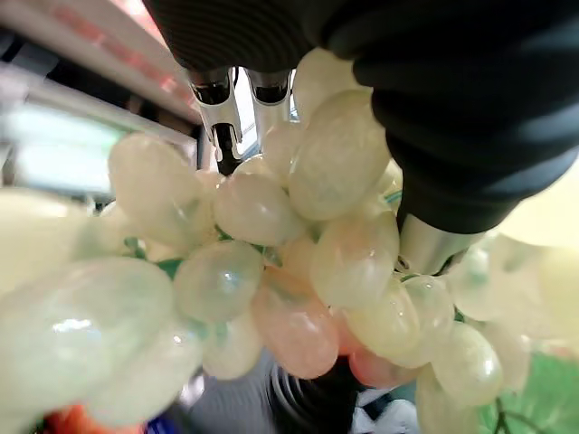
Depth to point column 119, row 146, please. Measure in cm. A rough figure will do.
9 centimetres

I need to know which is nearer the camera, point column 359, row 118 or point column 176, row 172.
point column 359, row 118

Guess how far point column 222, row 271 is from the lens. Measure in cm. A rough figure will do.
8 centimetres

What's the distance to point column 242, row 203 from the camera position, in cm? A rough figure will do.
9 centimetres

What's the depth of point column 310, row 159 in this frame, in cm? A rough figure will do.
8 centimetres

